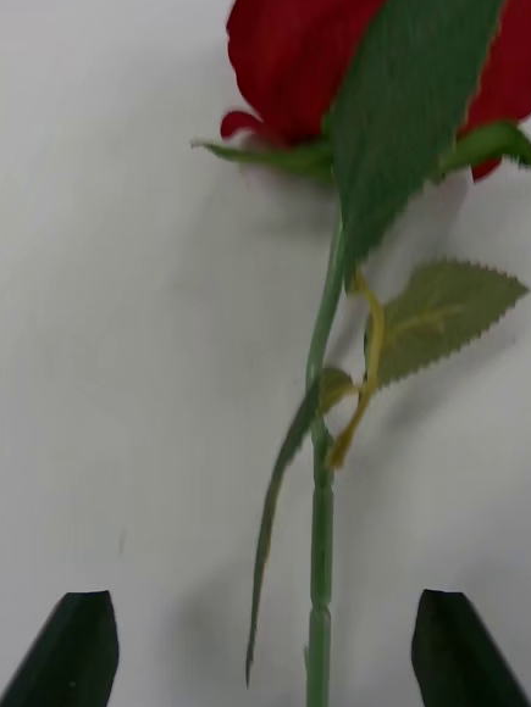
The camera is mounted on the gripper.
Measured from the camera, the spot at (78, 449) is 6 inches away.
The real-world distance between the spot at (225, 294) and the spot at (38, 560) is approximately 4 inches.
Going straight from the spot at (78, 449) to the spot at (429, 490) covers 4 inches.
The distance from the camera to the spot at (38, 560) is 5 inches.
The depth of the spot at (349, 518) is 5 inches.
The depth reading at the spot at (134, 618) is 5 inches.
